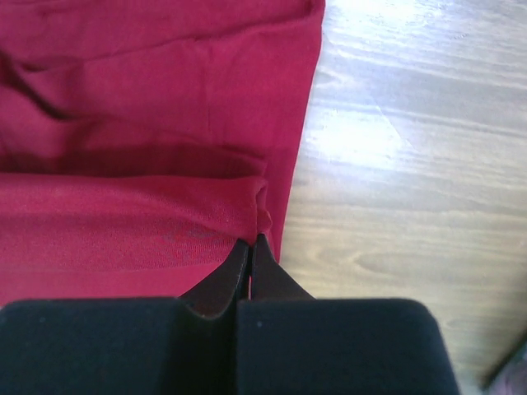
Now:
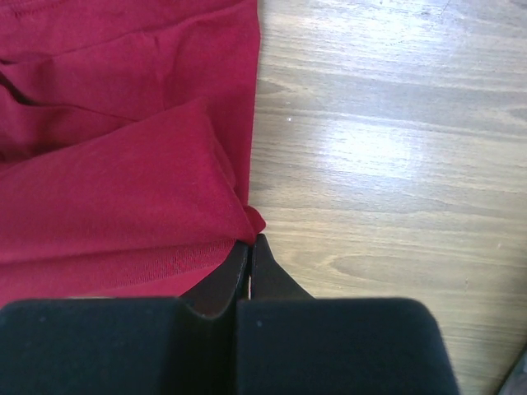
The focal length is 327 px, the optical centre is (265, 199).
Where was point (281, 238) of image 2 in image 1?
[309, 234]
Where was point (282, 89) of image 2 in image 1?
[333, 79]
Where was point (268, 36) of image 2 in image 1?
[327, 20]
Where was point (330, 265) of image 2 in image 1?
[355, 262]
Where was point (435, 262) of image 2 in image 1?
[458, 259]
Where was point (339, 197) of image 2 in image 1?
[375, 194]
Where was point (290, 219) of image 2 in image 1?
[321, 216]
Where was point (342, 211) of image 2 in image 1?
[375, 209]
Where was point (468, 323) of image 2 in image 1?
[477, 316]
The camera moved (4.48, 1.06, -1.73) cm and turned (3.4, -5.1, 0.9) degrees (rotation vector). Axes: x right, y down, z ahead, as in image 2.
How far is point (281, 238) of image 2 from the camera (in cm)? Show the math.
Match in image 1: (309, 234)
Lens distortion: small
Corrected for the turn = (309, 234) rotated by (-3.4, 5.1, -0.9) degrees = (340, 254)
Disparity in x = 340 - 281 = 59 px
Pixels from centre = 340 - 265 = 75 px
Depth = (focal length × move right - pixels from centre × move ahead) / disparity = (327 × 4.48 - 75 × (-1.73)) / 59 = (1464.96 - (-129.75)) / 59 = 1594.71 / 59 = 27.0 cm
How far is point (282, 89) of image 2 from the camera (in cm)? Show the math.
Match in image 1: (333, 79)
Lens distortion: small
Corrected for the turn = (333, 79) rotated by (-3.4, 5.1, -0.9) degrees = (361, 97)
Disparity in x = 361 - 282 = 79 px
Pixels from centre = 361 - 265 = 96 px
Depth = (focal length × move right - pixels from centre × move ahead) / disparity = (327 × 4.48 - 96 × (-1.73)) / 79 = (1464.96 - (-166.08)) / 79 = 1631.04 / 79 = 20.6 cm
